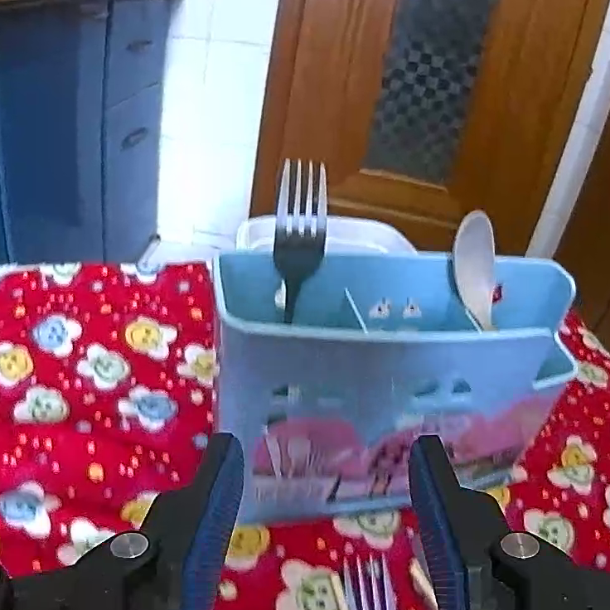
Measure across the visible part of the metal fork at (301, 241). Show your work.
Physical size ~ 2.4 cm
Opposite edges: (273, 239), (325, 244)
Size in the image = sqrt((325 - 273)**2 + (244 - 239)**2) = 52 px
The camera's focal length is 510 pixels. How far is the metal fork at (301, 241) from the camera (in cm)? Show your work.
Distance = focal length * physical size / size in the image = 510 * 2.4 / 52 = 23.5 cm
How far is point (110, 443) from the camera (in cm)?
28.4
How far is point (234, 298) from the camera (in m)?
0.235
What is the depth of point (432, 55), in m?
1.233
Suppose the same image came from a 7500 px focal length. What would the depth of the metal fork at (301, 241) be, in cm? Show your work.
Distance = focal length * physical size / size in the image = 7500 * 2.4 / 52 = 346.2 cm
